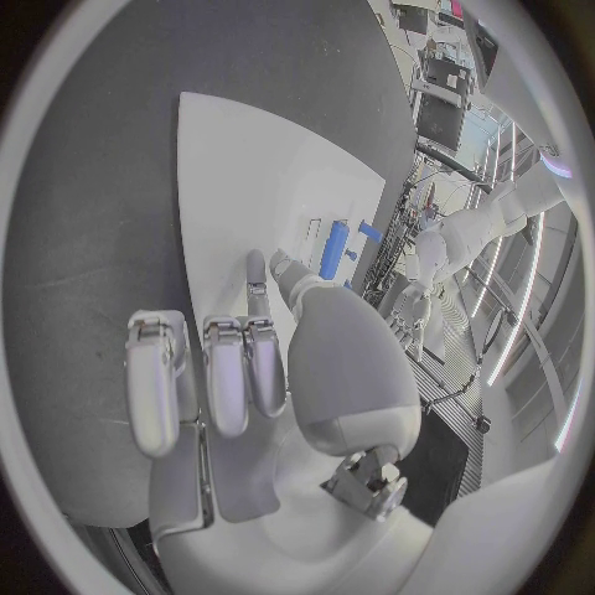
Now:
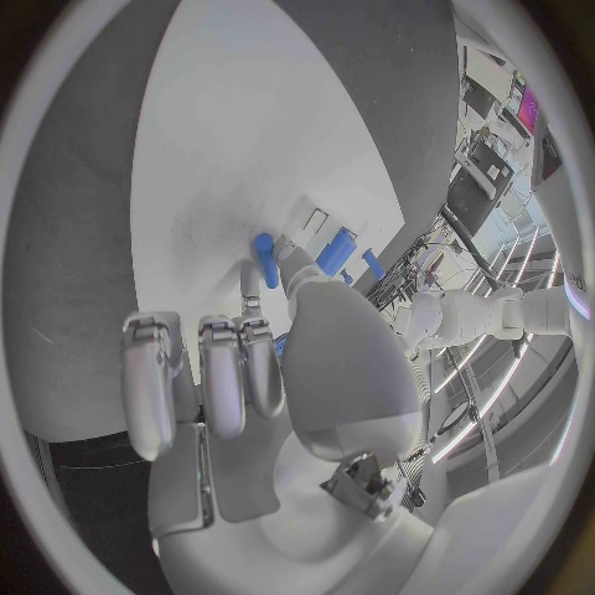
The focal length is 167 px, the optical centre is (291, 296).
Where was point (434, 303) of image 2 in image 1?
[435, 237]
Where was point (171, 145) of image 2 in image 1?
[206, 234]
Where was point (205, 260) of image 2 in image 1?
[245, 298]
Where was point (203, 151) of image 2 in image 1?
[228, 227]
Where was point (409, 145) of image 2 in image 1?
[364, 123]
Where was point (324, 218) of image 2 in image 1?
[318, 223]
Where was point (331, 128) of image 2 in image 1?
[302, 159]
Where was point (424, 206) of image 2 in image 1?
[398, 156]
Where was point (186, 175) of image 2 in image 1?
[221, 247]
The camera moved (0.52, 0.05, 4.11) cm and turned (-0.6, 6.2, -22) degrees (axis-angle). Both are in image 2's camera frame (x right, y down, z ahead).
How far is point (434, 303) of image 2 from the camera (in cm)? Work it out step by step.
Same point in image 1: (435, 237)
Lens distortion: too large to triangulate
Depth by eye ≈ 29.1 cm
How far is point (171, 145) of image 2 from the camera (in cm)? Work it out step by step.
Same point in image 1: (206, 234)
Lens distortion: too large to triangulate
Depth by eye ≈ 5.3 cm
